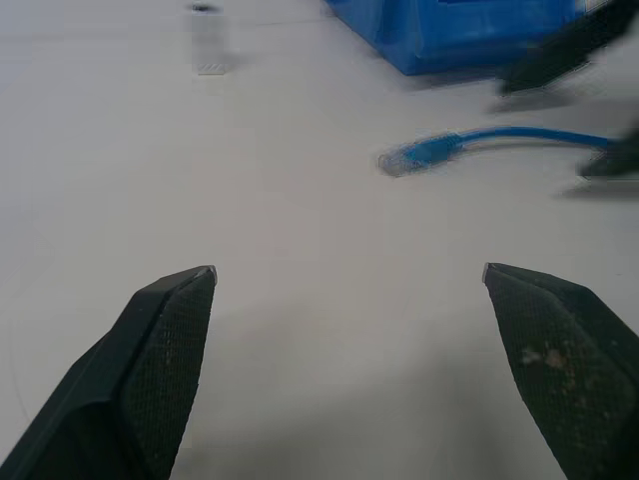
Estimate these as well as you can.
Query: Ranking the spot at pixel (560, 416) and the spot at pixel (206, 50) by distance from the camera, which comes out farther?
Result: The spot at pixel (206, 50)
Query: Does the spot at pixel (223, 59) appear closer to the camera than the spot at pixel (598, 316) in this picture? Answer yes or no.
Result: No
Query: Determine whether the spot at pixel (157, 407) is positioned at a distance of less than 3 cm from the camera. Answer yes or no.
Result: No
